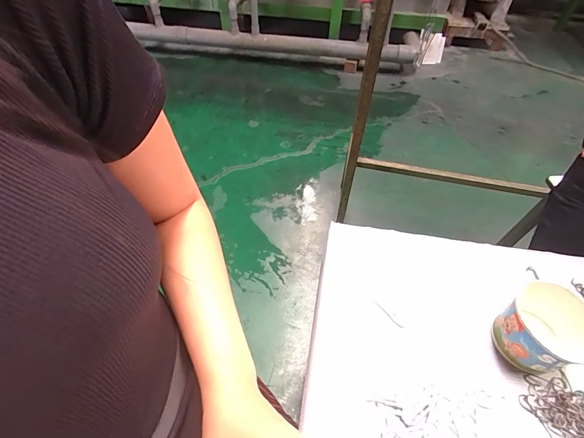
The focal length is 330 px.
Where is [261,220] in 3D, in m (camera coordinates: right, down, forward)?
(-0.147, 0.009, 1.587)

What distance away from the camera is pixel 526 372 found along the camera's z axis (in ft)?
1.286

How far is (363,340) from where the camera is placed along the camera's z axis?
0.408 m

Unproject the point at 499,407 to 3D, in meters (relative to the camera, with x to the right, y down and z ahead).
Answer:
(0.238, 0.215, 0.369)

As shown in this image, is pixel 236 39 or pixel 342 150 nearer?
pixel 342 150

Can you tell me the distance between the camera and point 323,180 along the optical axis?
1787 mm

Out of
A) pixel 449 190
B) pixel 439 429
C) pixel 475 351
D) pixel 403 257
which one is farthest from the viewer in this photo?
pixel 449 190

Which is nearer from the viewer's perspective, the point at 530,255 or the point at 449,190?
the point at 530,255

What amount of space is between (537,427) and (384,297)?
210 millimetres

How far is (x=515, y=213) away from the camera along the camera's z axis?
4.689 ft

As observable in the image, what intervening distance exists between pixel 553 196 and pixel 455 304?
0.593 m

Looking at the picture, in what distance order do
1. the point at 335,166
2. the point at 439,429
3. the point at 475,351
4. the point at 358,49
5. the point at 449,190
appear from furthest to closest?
the point at 358,49, the point at 335,166, the point at 449,190, the point at 475,351, the point at 439,429

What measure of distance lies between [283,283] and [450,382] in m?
1.000

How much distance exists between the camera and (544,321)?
42.4 centimetres

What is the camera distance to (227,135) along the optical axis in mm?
2153

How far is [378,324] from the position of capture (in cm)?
42.3

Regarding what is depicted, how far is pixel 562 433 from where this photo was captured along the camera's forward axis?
35.0 cm

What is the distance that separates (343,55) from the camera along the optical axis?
258.4 centimetres

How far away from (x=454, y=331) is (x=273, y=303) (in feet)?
3.080

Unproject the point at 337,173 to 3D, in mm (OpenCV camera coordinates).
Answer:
(257, -257, 1819)

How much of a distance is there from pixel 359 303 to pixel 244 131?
6.047ft

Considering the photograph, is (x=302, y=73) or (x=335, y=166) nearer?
(x=335, y=166)

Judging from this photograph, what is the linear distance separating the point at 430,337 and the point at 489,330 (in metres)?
0.081
